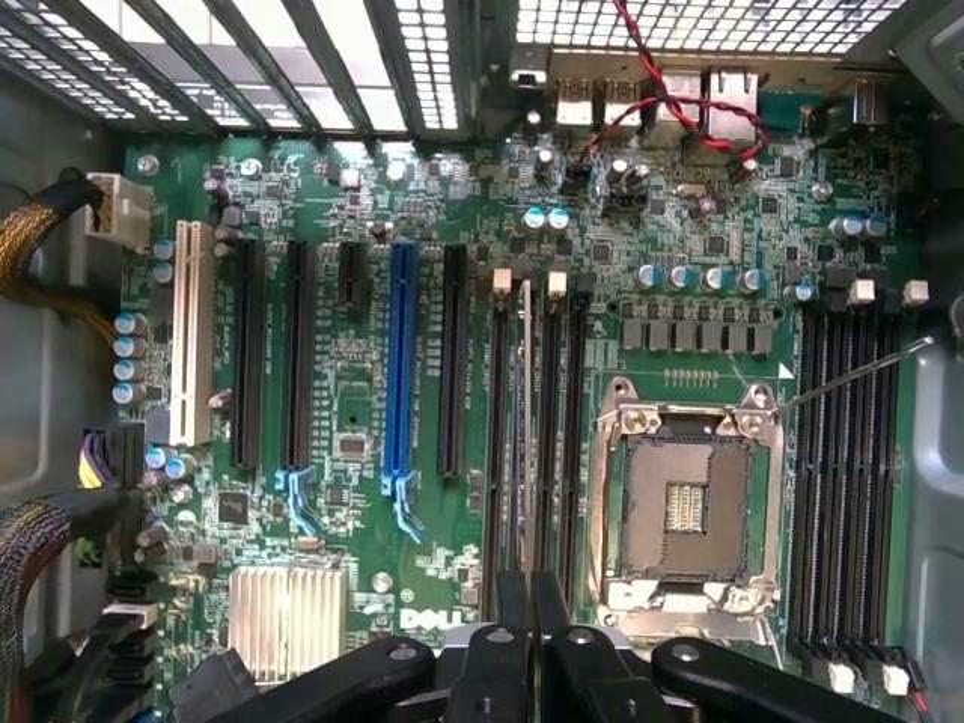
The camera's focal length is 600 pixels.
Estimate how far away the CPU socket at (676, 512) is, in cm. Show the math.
True size ≈ 7.7 cm
Opposite edges: (589, 508), (778, 518)
Size in pixels = √((778 − 589)² + (518 − 508)²) = 189 px
Depth = focal length × true size / size in pixels = 600 × 7.7 / 189 = 24.4 cm
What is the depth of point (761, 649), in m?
0.238
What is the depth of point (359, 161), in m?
0.238
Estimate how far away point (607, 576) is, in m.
0.236
